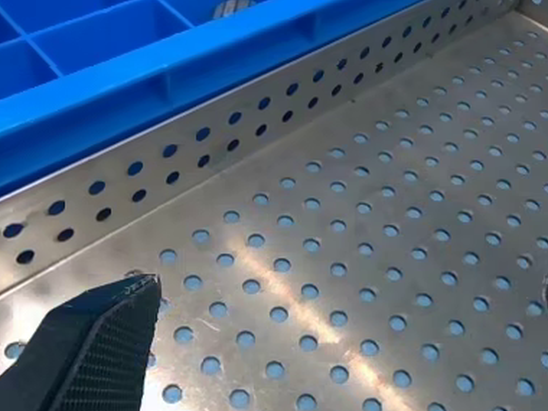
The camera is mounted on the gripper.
Operator: which one is more distant pixel (372,107) or pixel (253,90)
Robot: pixel (372,107)
Operator: which one is more distant pixel (319,117) or pixel (104,130)
Robot: pixel (319,117)
Operator: which one is more distant pixel (519,182) or pixel (124,302)
Robot: pixel (519,182)
